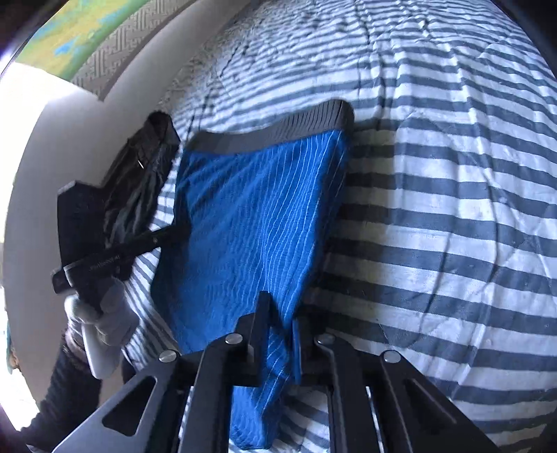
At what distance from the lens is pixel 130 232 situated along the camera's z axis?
0.298m

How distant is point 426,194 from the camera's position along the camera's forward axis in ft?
0.320

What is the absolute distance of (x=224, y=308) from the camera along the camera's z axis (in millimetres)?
156

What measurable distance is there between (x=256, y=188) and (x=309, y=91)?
0.108m

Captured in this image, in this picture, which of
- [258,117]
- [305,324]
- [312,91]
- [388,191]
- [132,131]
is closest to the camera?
[305,324]

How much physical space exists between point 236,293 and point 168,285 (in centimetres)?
11.5

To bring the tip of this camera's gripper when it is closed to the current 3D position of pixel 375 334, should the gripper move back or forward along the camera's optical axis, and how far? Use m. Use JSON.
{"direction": "back", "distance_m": 0.028}

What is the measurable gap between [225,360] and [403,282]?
9.3 centimetres

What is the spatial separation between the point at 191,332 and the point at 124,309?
113 mm

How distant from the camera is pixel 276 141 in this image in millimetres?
152

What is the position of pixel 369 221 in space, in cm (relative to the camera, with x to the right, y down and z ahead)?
(5.2, -1.2, 11.6)

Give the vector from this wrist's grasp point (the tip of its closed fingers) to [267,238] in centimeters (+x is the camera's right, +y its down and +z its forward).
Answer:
(-0.8, -3.9, 0.6)

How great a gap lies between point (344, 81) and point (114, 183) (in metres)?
0.483

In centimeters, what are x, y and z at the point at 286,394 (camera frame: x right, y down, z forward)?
(0.5, 10.3, 11.8)

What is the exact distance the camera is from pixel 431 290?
0.291 ft

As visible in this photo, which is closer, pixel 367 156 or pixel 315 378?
pixel 315 378

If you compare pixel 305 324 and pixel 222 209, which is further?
pixel 222 209

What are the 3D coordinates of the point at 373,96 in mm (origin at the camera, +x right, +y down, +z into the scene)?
(71, -110, 123)

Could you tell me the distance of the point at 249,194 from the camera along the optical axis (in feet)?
0.521

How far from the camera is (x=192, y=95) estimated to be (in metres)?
0.346

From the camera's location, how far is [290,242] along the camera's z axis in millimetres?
119

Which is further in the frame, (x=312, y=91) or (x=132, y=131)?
(x=132, y=131)

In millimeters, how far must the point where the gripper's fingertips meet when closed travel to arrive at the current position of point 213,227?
95

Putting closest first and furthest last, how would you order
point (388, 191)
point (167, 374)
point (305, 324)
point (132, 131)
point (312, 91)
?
point (167, 374), point (305, 324), point (388, 191), point (312, 91), point (132, 131)

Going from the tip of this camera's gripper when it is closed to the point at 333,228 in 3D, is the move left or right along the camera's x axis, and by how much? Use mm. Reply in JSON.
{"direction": "right", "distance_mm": 32}

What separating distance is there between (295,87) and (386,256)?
178 millimetres

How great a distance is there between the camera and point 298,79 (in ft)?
0.570
